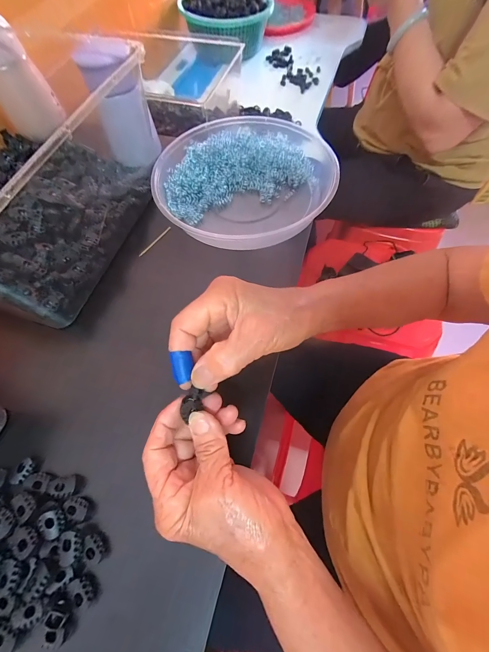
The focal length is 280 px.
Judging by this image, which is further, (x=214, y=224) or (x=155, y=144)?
(x=155, y=144)

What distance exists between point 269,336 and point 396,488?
19.0 cm

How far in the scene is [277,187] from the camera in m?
0.386

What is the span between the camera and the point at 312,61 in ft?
2.433

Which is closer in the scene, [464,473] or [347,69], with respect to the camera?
[464,473]

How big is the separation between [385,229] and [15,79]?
0.810 meters

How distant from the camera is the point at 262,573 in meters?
0.167

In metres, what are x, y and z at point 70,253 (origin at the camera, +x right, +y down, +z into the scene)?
(-0.192, -0.080, 0.308)

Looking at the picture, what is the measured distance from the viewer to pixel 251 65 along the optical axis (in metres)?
0.725

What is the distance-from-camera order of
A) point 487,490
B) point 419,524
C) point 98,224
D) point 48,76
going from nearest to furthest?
point 487,490, point 419,524, point 98,224, point 48,76

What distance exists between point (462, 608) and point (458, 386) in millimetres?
140

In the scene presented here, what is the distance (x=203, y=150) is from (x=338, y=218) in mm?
476

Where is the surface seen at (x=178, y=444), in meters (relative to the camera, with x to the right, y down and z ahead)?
(-0.050, 0.089, 0.211)

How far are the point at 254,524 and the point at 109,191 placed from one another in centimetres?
39.9

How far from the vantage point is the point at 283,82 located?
0.705 meters

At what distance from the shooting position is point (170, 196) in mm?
375

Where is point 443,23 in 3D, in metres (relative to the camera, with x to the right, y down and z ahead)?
(0.325, -0.494, 0.455)

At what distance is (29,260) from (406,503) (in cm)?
41.4

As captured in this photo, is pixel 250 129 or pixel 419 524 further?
pixel 250 129

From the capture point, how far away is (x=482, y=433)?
19.6cm

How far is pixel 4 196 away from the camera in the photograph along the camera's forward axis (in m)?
0.194

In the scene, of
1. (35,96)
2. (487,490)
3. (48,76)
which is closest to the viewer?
(487,490)

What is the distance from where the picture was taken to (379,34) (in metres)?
0.789
